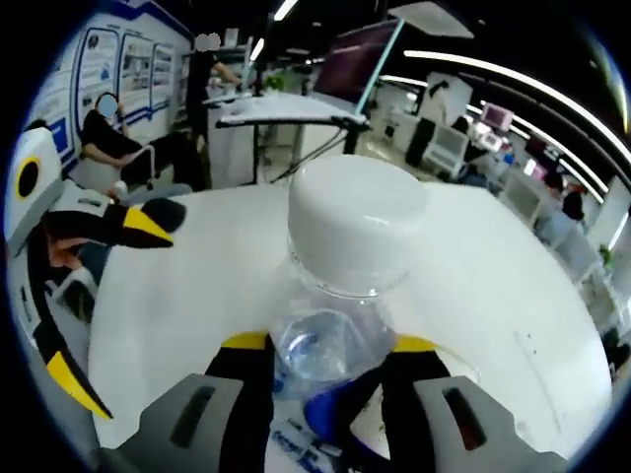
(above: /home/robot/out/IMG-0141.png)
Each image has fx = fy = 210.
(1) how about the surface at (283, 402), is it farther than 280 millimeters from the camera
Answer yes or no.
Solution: No
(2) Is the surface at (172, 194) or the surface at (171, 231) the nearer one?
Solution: surface at (171, 231)
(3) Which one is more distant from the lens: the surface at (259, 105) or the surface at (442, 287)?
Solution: surface at (259, 105)
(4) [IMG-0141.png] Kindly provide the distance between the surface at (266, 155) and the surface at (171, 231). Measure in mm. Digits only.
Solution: 2216
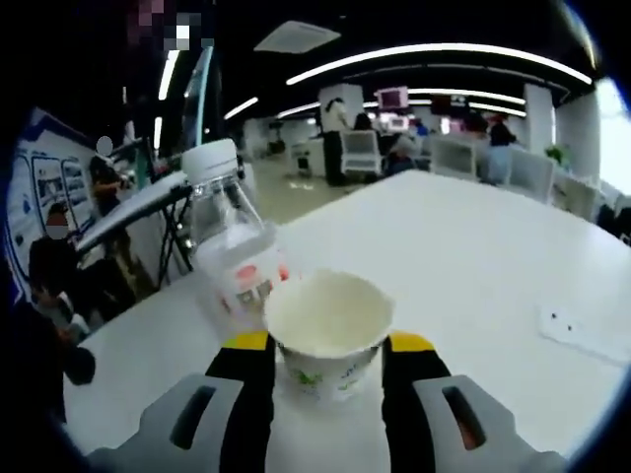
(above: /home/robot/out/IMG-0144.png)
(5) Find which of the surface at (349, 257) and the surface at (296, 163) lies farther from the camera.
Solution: surface at (296, 163)
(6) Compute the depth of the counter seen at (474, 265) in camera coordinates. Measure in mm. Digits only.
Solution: 236
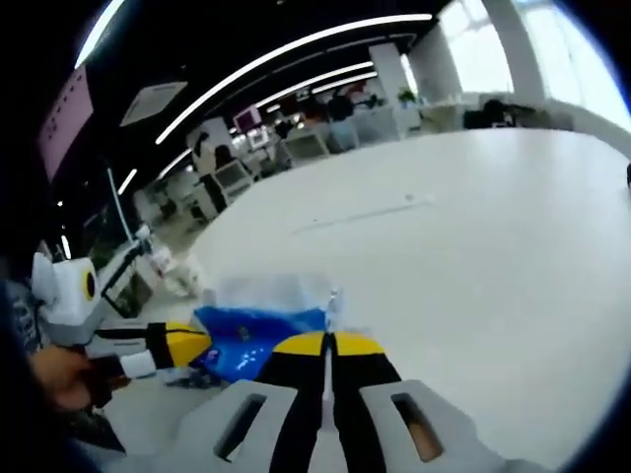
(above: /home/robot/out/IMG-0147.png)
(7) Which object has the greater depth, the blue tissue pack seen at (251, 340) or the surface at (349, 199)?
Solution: surface at (349, 199)
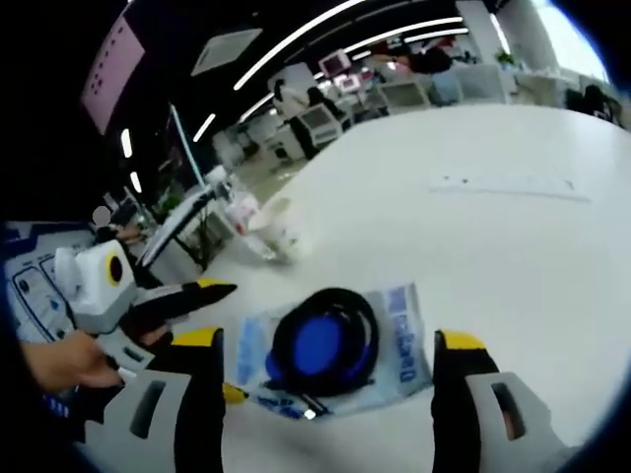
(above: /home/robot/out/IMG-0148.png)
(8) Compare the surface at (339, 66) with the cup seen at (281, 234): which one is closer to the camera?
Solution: cup seen at (281, 234)
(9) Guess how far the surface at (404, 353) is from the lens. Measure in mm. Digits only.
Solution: 135
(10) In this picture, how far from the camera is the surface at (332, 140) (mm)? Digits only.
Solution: 2489
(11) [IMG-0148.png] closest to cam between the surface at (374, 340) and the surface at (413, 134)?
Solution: surface at (374, 340)
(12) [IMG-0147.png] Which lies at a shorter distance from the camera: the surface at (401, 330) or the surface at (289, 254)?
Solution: surface at (401, 330)
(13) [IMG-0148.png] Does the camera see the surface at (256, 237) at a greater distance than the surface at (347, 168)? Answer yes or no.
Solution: No
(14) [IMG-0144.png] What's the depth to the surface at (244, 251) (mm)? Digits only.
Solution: 107
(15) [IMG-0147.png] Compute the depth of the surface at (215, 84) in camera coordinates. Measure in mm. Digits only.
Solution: 2850
